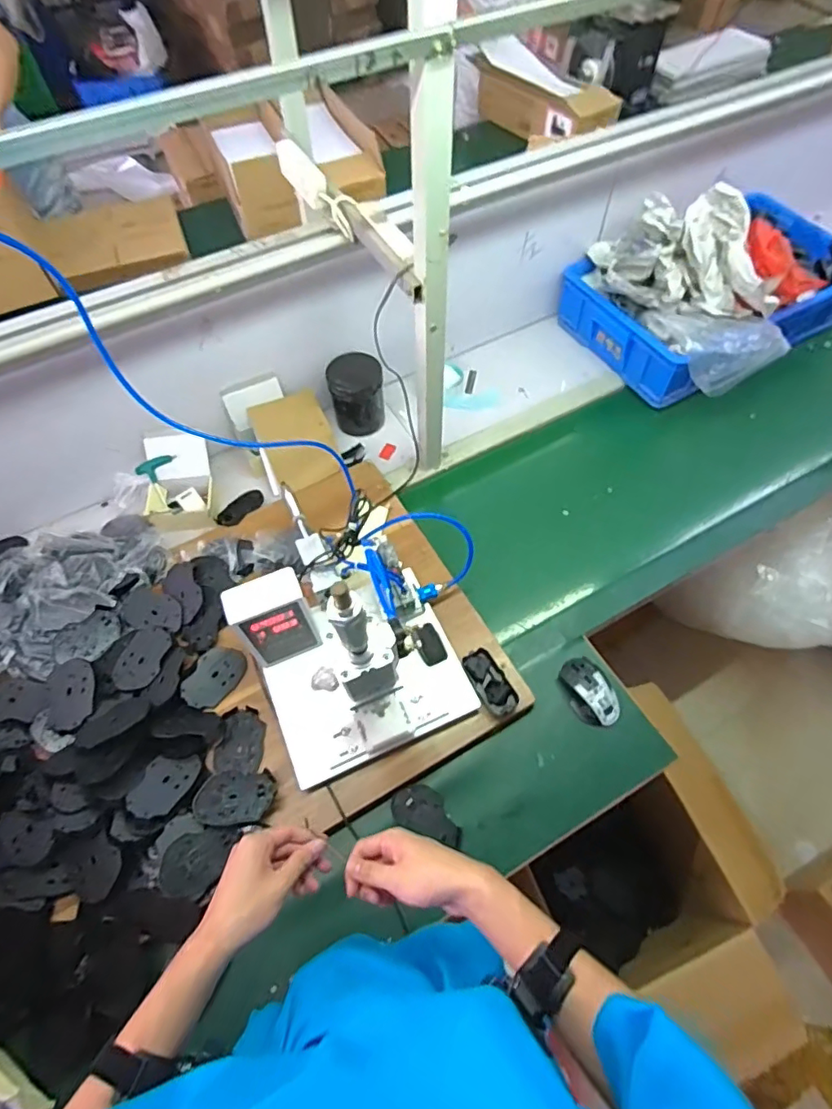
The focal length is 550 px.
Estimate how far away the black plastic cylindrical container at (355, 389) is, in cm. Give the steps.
Endpoints: (355, 352), (355, 437)
Real size ≈ 18.8 cm
Size in pixels = 437 − 352 = 85 px
Distance = focal length × real size ÷ size in pixels = 550 × 18.8 ÷ 85 = 121.6 cm
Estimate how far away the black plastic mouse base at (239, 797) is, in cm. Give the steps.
Endpoints: (193, 800), (275, 800)
Real size ≈ 12.4 cm
Size in pixels = 275 − 193 = 82 px
Distance = focal length × real size ÷ size in pixels = 550 × 12.4 ÷ 82 = 83.2 cm
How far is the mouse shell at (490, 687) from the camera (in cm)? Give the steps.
Endpoints: (470, 653), (510, 716)
Real size ≈ 12.3 cm
Size in pixels = √((510 − 470)² + (716 − 653)²) = 75 px
Distance = focal length × real size ÷ size in pixels = 550 × 12.3 ÷ 75 = 90.2 cm
